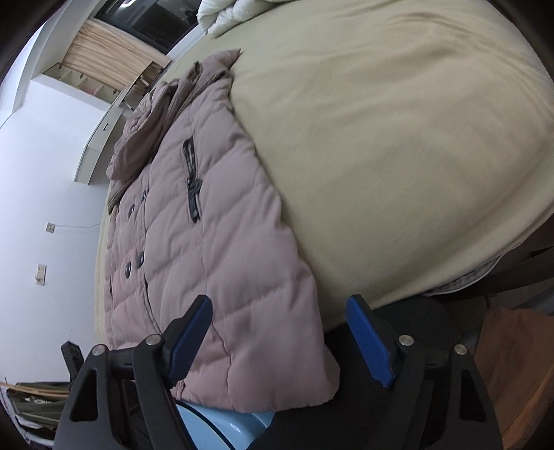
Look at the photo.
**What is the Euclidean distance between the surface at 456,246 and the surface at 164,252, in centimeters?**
Best guess: 27.4 centimeters.

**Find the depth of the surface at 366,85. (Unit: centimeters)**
14.3 centimeters or so.

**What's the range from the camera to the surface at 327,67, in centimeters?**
17.4 centimeters or so.

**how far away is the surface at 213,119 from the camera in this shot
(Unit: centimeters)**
22.8 centimeters.

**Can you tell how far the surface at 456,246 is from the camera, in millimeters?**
Its depth is about 104 millimeters.

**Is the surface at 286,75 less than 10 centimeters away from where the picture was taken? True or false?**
False

